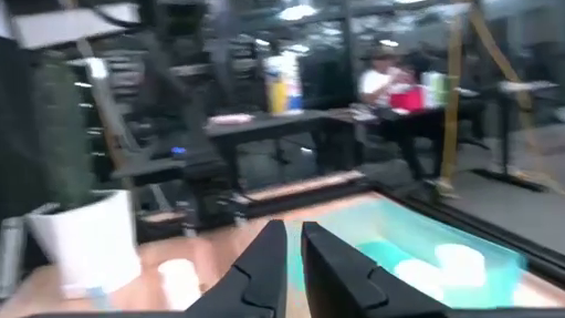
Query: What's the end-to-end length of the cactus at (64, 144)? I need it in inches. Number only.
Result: 9.4
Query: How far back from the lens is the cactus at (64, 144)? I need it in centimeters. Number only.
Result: 54.2
